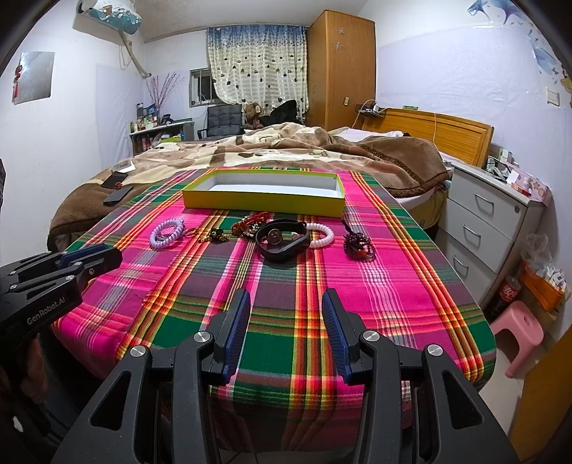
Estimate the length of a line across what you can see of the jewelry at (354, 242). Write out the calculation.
True span ≈ 3.1 cm
Edge pixels: (347, 253), (362, 232)
Span in the image = √((362 − 347)² + (253 − 232)²) = 26 px
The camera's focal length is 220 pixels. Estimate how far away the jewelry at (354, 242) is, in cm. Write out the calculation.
Distance = focal length × true span / span in the image = 220 × 3.1 / 26 = 26.2 cm
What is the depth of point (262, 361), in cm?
14.1
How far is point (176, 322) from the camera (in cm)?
16.5
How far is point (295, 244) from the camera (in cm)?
24.3
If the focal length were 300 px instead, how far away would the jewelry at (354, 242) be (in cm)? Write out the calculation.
Distance = focal length × true span / span in the image = 300 × 3.1 / 26 = 35.8 cm
